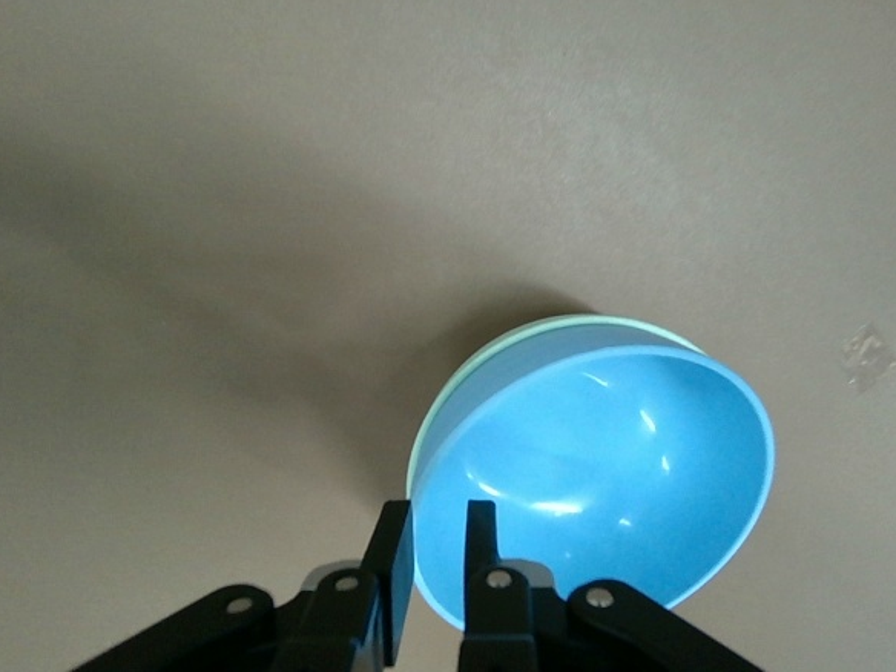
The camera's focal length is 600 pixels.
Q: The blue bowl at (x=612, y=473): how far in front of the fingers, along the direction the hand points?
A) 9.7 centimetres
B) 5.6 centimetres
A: A)
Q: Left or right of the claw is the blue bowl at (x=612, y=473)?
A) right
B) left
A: A)
